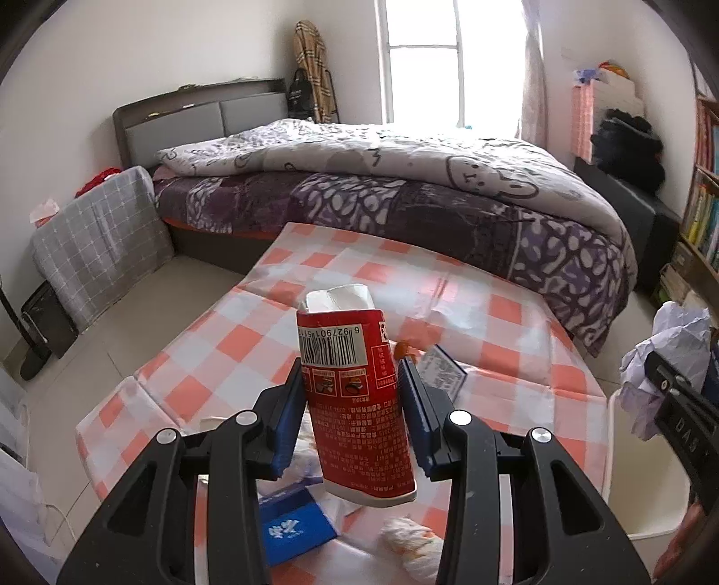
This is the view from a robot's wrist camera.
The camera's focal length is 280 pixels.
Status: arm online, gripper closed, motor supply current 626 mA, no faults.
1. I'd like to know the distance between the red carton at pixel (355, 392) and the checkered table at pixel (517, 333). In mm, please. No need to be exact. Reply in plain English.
That's roughly 344mm.
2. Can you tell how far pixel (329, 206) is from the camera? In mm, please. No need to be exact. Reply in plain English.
About 614mm.
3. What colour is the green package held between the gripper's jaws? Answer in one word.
Red
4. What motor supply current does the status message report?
626 mA
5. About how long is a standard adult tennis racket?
About 69 cm (27 inches)
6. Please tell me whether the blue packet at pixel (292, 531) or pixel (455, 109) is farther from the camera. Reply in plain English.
That would be pixel (455, 109).
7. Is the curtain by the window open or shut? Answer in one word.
Open
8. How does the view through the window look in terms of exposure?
Overexposed, washed out to white
